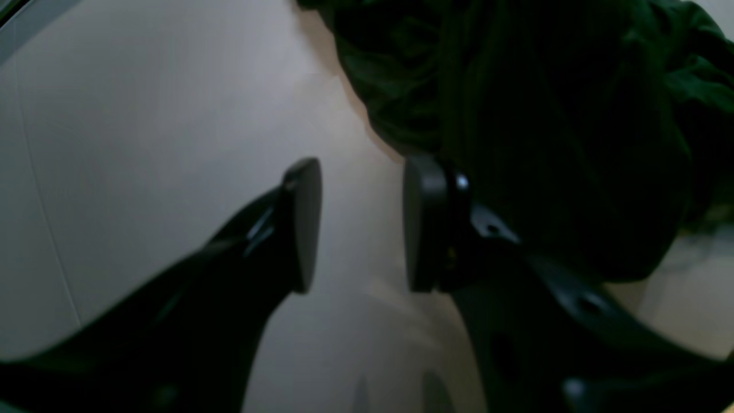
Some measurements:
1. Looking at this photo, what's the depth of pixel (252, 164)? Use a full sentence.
The distance from the camera to pixel (252, 164) is 22.7 cm.
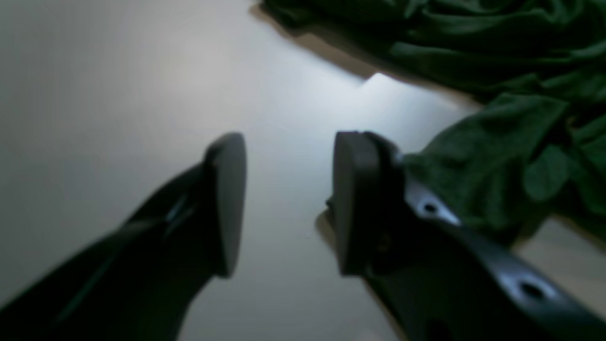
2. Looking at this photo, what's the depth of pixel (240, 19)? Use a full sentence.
The distance from the camera to pixel (240, 19) is 25.9 cm.
